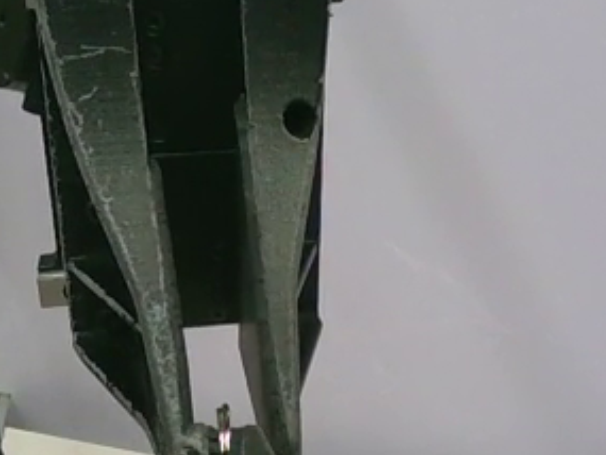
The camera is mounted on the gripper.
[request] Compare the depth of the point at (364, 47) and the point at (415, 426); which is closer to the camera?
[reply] the point at (364, 47)
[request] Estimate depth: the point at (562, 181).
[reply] 85.6 centimetres
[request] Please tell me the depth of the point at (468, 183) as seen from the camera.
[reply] 83.6 centimetres
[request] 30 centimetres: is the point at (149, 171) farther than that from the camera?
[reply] no
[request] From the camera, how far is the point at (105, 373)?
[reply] 19.8 centimetres
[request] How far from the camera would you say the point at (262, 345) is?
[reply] 17.3 centimetres
